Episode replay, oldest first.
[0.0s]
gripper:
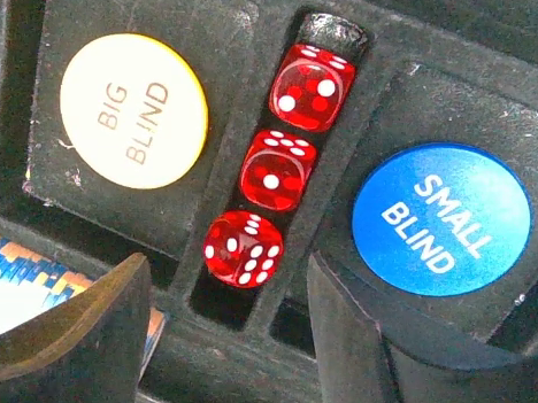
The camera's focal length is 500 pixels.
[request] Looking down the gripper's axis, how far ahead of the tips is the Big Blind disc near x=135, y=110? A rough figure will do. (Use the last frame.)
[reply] 38 mm.
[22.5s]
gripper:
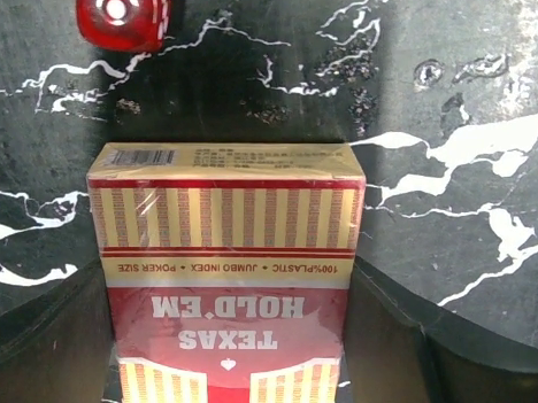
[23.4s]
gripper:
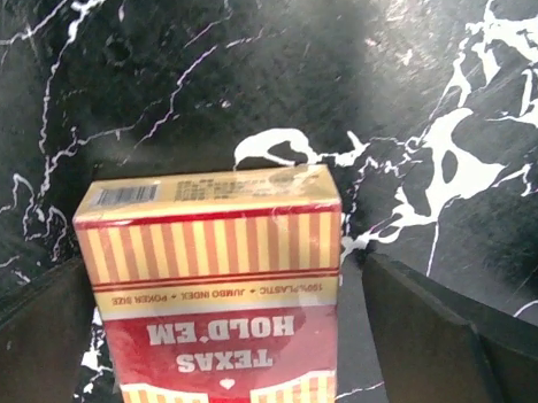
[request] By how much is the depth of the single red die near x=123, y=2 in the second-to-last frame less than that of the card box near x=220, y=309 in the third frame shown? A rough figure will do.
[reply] 34 mm.
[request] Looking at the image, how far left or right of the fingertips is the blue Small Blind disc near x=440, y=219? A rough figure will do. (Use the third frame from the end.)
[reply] Right by 60 mm.
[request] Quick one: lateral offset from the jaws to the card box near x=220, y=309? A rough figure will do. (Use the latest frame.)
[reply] Left by 3 mm.
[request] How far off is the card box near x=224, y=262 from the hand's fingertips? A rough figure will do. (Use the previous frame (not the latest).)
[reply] 24 mm.
